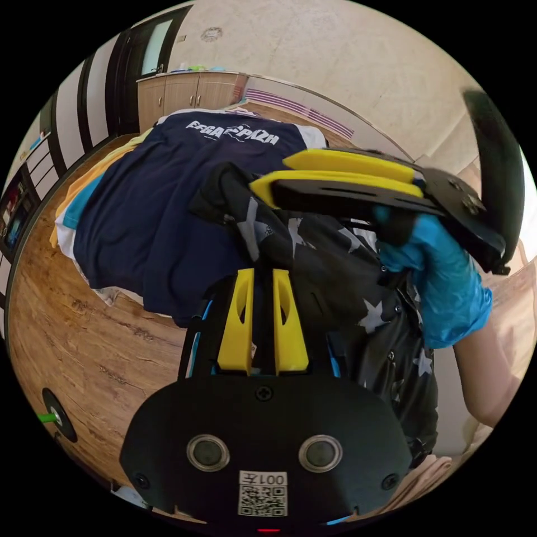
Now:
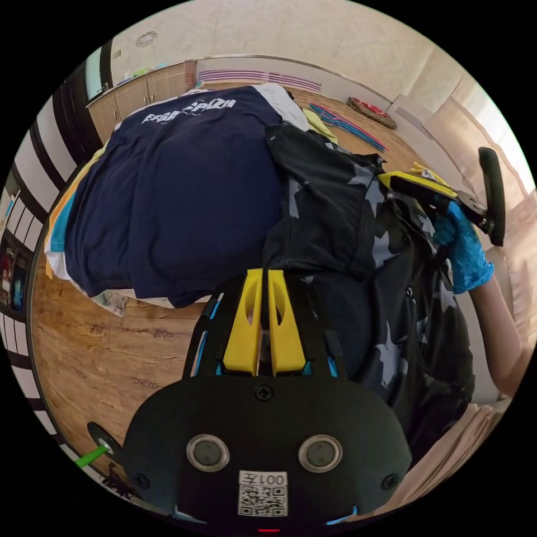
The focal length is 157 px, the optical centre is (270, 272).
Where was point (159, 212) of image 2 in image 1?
[188, 237]
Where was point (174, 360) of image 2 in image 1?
[149, 363]
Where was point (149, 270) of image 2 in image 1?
[163, 289]
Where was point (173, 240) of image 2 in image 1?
[195, 269]
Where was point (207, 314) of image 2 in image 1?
on the gripper
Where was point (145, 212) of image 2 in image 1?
[173, 231]
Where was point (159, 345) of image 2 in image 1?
[137, 344]
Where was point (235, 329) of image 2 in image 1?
moved
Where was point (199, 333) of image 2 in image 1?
on the gripper
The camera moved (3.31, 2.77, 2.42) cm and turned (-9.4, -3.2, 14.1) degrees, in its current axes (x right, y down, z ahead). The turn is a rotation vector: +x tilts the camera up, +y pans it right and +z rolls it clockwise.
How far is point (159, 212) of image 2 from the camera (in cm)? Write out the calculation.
In image 1: (188, 237)
Lens distortion: too large to triangulate
Depth by eye ≈ 16.8 cm
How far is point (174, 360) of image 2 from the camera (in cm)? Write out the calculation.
In image 1: (149, 363)
Lens distortion: too large to triangulate
Depth by eye ≈ 57.5 cm
